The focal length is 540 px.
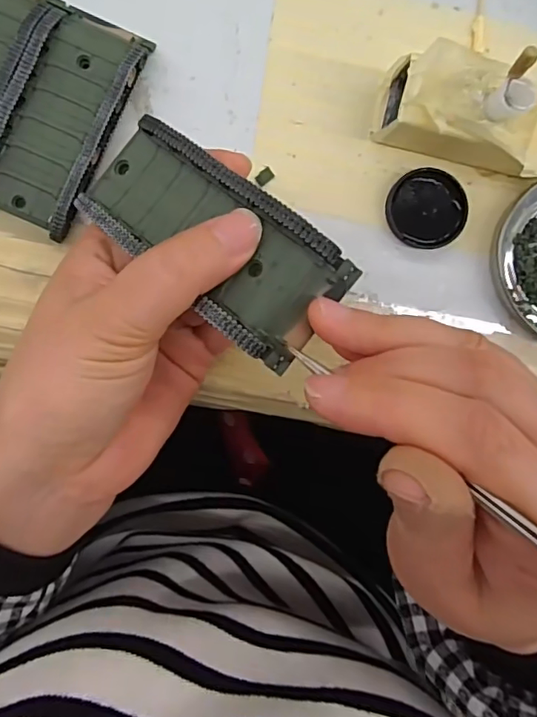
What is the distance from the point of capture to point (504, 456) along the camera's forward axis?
5.47 inches

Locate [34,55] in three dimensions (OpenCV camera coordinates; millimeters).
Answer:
(-97, -125, 201)

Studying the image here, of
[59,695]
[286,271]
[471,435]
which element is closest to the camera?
[471,435]

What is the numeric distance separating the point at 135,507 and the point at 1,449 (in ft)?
0.74

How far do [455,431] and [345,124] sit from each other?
15.9 centimetres

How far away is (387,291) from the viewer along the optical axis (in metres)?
0.25

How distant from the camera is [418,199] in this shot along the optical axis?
0.804 feet

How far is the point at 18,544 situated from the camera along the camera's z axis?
7.89 inches

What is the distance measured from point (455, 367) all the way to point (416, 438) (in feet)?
0.08

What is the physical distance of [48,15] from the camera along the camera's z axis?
0.661 ft

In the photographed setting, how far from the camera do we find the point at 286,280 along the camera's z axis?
168mm

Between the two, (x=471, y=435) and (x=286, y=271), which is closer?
(x=471, y=435)

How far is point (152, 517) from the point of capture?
381 mm

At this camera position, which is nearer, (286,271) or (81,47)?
(286,271)

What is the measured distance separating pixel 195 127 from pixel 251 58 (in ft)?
0.14

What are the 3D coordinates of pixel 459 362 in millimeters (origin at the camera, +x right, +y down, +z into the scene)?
(51, 0, 151)

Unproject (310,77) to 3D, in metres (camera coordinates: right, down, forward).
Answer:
(0.020, -0.130, 0.234)

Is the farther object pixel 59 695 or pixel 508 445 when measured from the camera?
pixel 59 695

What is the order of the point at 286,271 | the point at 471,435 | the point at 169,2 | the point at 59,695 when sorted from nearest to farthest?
the point at 471,435, the point at 286,271, the point at 59,695, the point at 169,2

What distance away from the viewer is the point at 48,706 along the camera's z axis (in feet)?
0.65

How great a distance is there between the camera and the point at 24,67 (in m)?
0.20

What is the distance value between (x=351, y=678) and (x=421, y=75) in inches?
9.59
